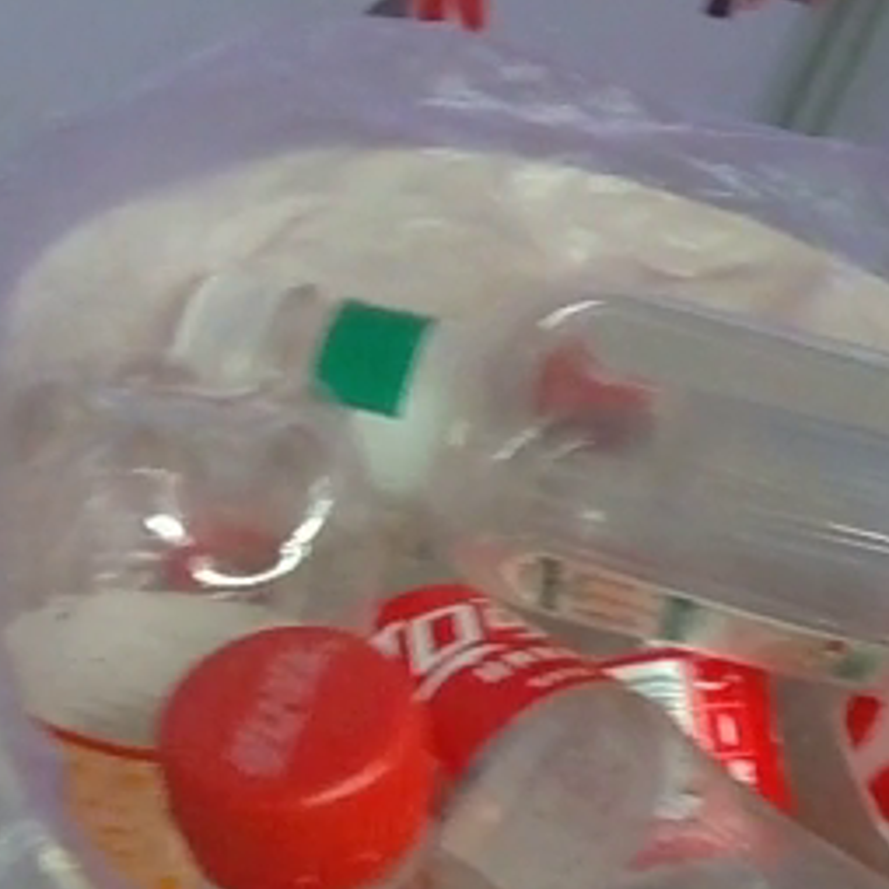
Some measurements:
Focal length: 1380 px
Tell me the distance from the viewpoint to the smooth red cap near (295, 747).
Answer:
Estimated at 14.7 cm.
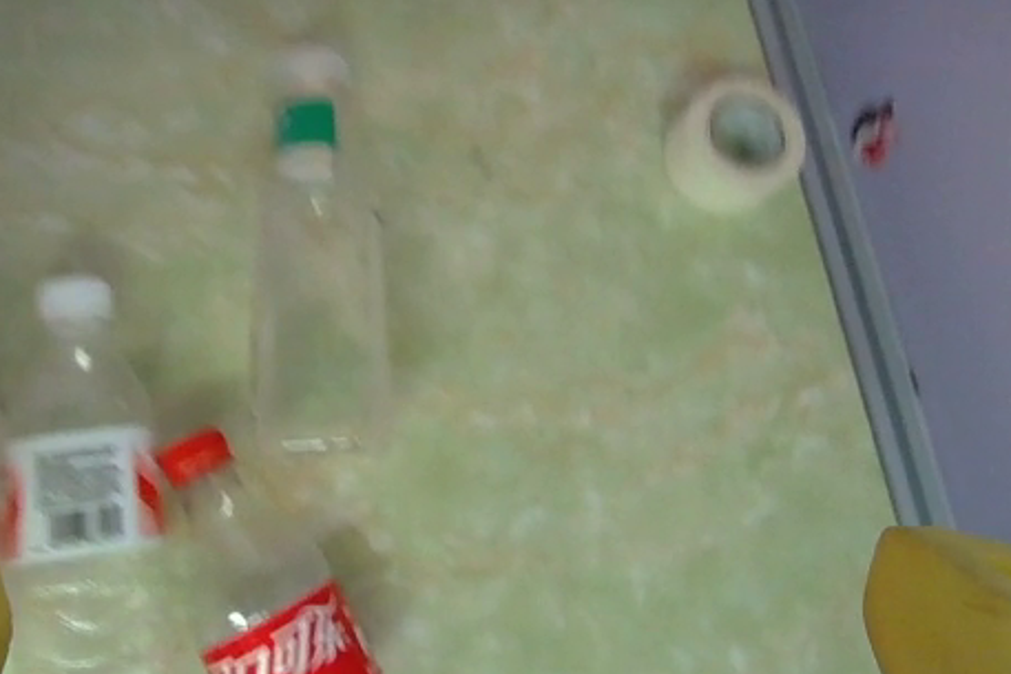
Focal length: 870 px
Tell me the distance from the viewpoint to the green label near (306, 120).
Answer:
Estimated at 45.0 cm.
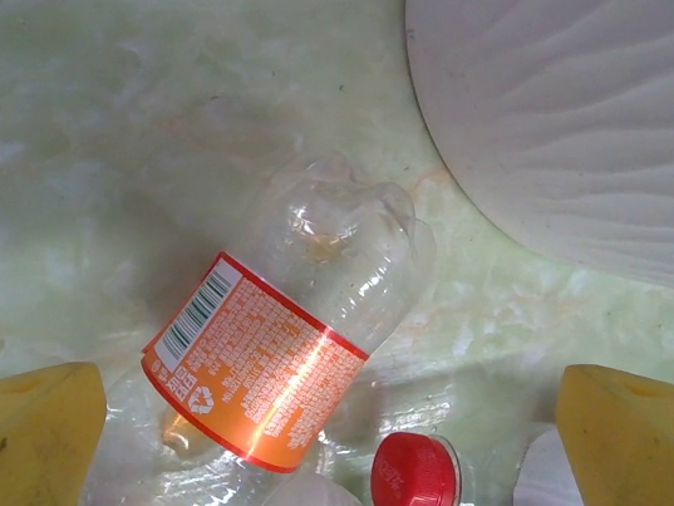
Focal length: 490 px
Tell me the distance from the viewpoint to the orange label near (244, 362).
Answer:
Estimated at 13.2 cm.
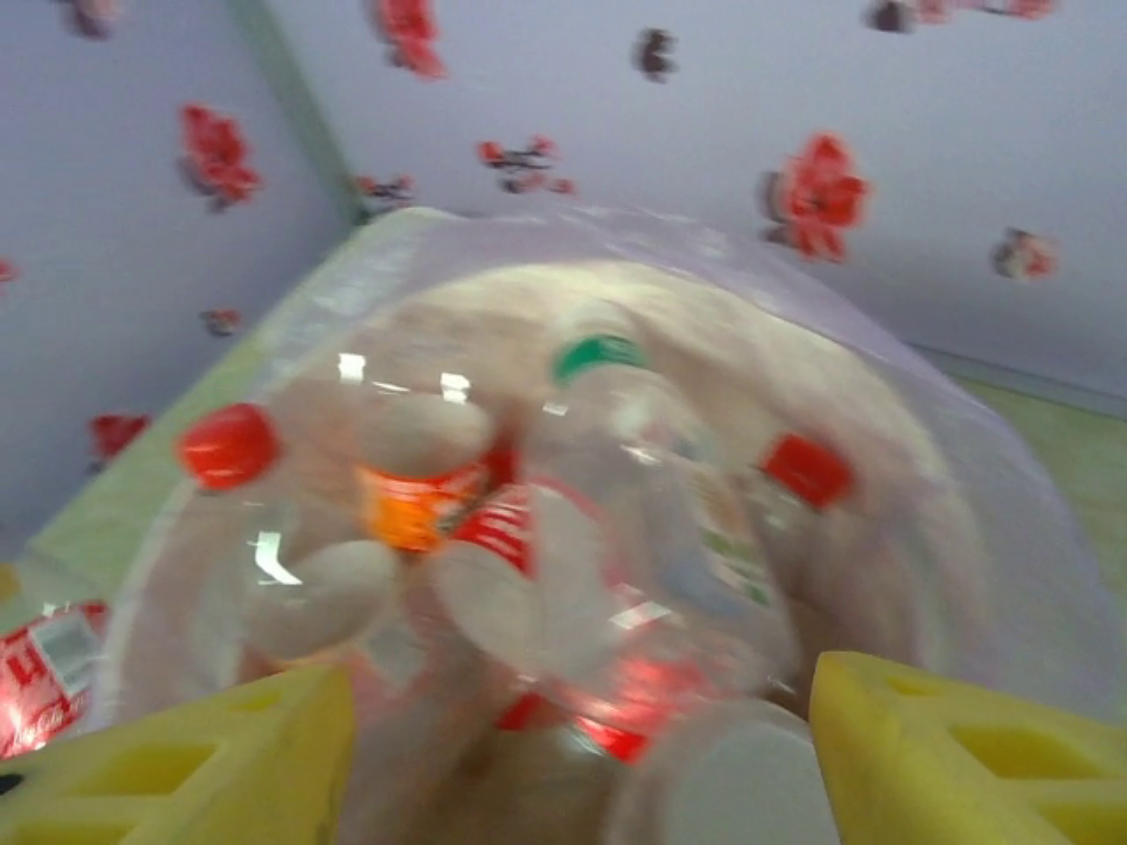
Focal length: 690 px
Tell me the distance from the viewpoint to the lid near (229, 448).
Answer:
Estimated at 22.2 cm.
